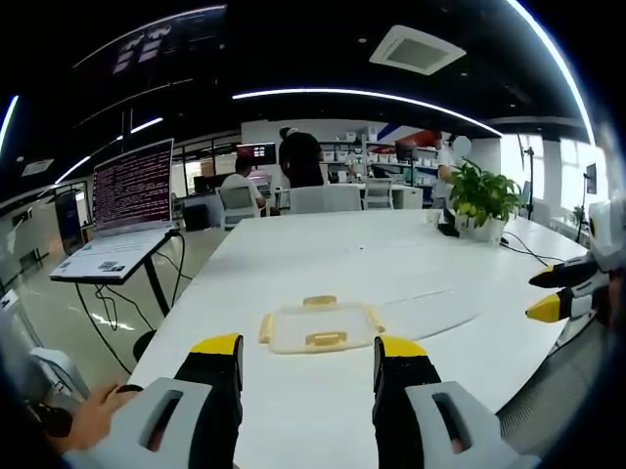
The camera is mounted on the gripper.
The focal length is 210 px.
Which is nearest the camera out of the spot at pixel x=160, y=154 and the spot at pixel x=351, y=370? Reply in plain English. The spot at pixel x=160, y=154 and the spot at pixel x=351, y=370 differ in depth, and the closer of them is the spot at pixel x=351, y=370.
Which is nearest the camera out of the spot at pixel x=371, y=117 and the spot at pixel x=438, y=237? Reply in plain English. The spot at pixel x=371, y=117 and the spot at pixel x=438, y=237 differ in depth, and the closer of them is the spot at pixel x=438, y=237.
Which is nearest the camera out of the spot at pixel x=239, y=200 and the spot at pixel x=196, y=303? Reply in plain English. The spot at pixel x=239, y=200 and the spot at pixel x=196, y=303 differ in depth, and the closer of them is the spot at pixel x=196, y=303.
Can you tell how far the spot at pixel x=157, y=121 is from the camera? Reply in plain English. From the viewpoint of this photo, the spot at pixel x=157, y=121 is 347.9 cm away.
Estimate the true distance between the spot at pixel x=160, y=154 and the spot at pixel x=371, y=117. Reply in plain English. The distance from the spot at pixel x=160, y=154 to the spot at pixel x=371, y=117 is 620.5 cm.
Can you estimate how far the spot at pixel x=438, y=237 is from the spot at pixel x=196, y=303? Reply in plain English. Between the spot at pixel x=196, y=303 and the spot at pixel x=438, y=237, the distance is 85.0 cm.
So how far is the spot at pixel x=239, y=200 from the spot at pixel x=351, y=370? Reply in plain English. The vector from the spot at pixel x=239, y=200 to the spot at pixel x=351, y=370 has a length of 227.8 cm.
